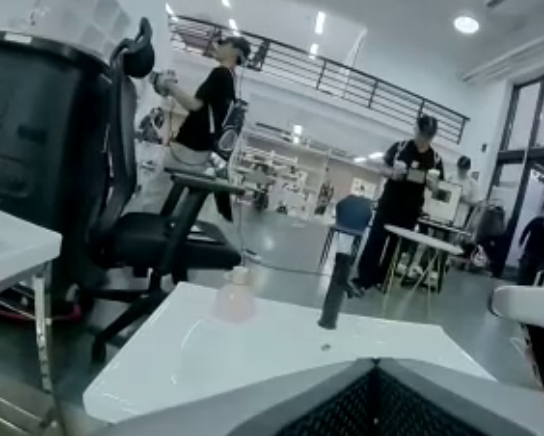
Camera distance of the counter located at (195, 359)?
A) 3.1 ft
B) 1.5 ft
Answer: B)
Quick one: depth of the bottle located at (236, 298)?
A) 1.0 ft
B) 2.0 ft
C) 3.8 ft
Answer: B)
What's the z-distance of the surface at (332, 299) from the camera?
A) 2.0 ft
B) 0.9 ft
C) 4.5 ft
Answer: A)
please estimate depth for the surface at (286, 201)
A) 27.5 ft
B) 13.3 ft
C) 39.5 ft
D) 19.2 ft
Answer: D)
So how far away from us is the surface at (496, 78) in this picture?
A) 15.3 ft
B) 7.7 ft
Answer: A)
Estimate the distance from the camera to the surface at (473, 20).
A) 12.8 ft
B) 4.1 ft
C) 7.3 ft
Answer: A)
